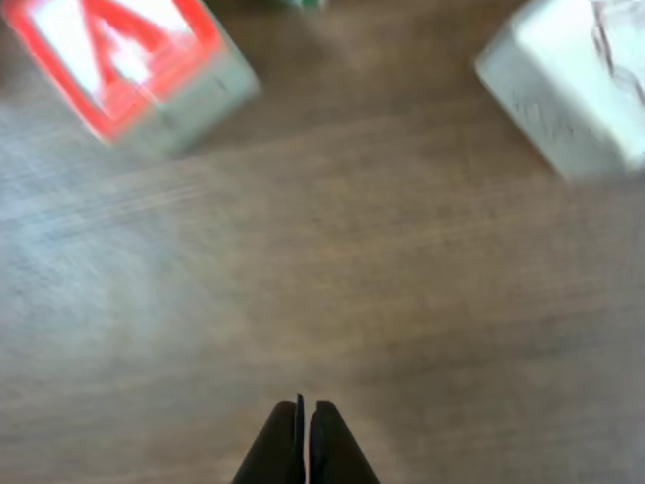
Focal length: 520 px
* **greater camera distance (pixel [191, 77], pixel [381, 185]):** pixel [381, 185]
* **greater camera distance (pixel [327, 242], the red-drawn cube located at [629, 54]):** pixel [327, 242]
* **greater camera distance (pixel [40, 225], pixel [518, 86]):** pixel [40, 225]
* **pixel [413, 19] range from camera (millimetres):** 113
* **pixel [496, 180] camera depth (millimetres):** 115
* **point-to-point distance pixel [40, 225]–the red-drawn cube located at [629, 54] (millimetres):** 127
